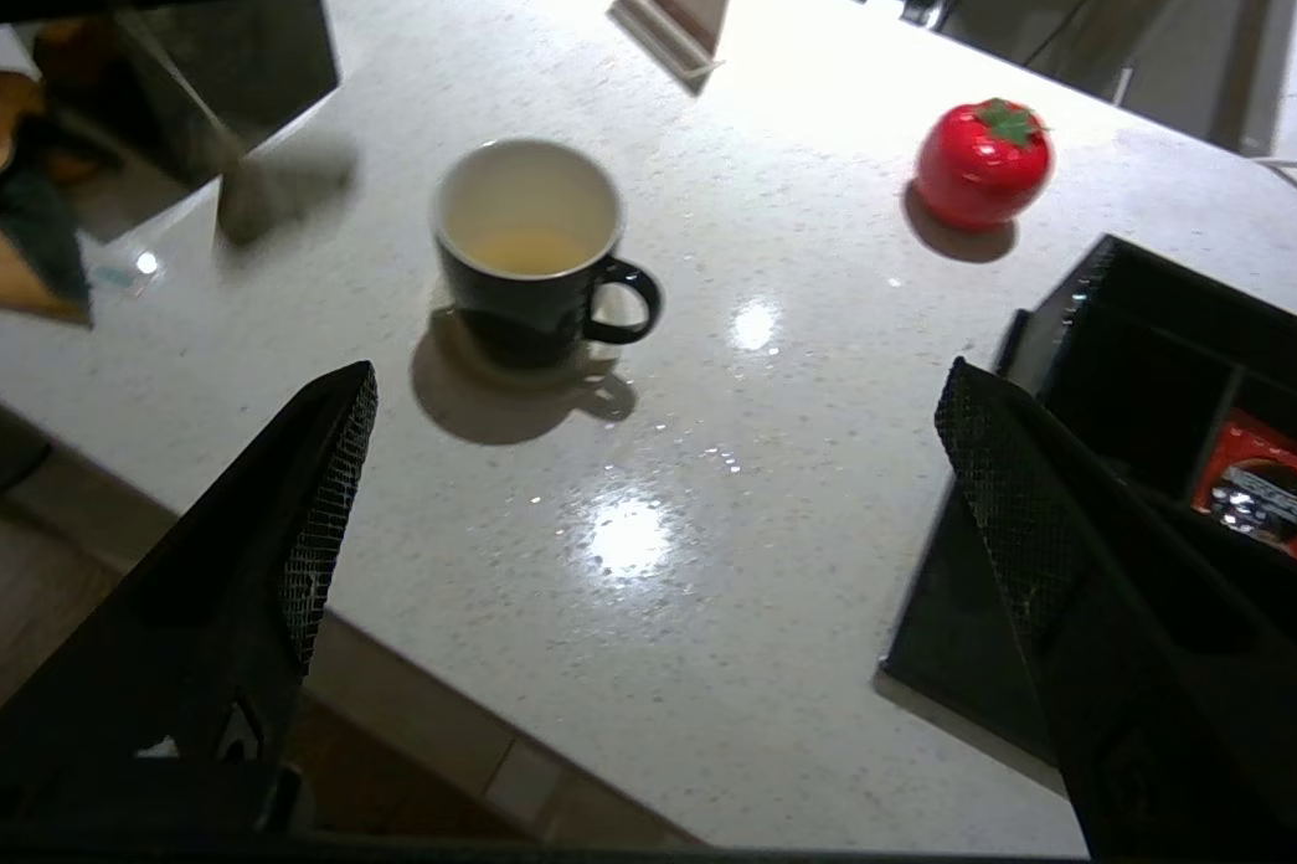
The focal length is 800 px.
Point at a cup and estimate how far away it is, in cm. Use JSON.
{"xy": [525, 216], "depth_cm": 42.9}
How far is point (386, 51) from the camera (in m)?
0.569
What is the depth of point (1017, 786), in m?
0.360
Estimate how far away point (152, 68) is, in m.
0.427
